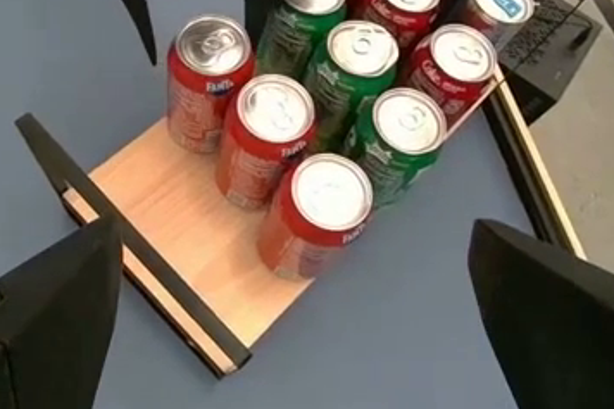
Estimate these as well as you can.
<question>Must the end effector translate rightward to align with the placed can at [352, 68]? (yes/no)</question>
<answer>Yes.</answer>
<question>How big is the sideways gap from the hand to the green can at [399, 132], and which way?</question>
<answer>Right by 0.093 m.</answer>
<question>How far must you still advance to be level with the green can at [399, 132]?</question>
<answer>Approx. 0.275 m.</answer>
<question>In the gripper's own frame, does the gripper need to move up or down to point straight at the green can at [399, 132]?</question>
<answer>Down.</answer>
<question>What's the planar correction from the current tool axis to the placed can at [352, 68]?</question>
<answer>Right by 0.064 m, down by 0.033 m.</answer>
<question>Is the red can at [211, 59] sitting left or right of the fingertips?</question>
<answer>Left.</answer>
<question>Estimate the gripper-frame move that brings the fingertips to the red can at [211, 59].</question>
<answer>Left by 0.041 m, down by 0.029 m, forward by 0.321 m.</answer>
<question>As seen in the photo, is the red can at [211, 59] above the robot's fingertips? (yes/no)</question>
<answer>Yes.</answer>
